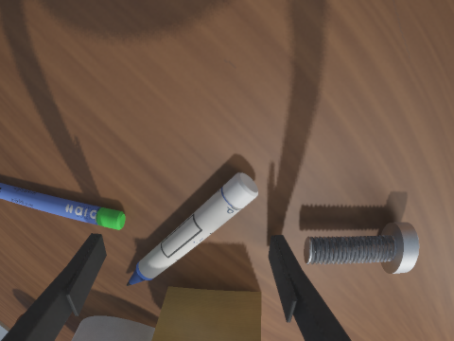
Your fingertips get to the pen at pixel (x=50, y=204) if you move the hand 6.6 cm to the left, 1.5 cm up and 0.8 cm forward.
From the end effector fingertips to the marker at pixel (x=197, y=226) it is 1.6 cm.
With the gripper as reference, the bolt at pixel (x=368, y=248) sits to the right.
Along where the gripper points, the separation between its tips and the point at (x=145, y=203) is 0.9 cm.
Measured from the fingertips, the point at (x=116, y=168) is 4.5 cm away.
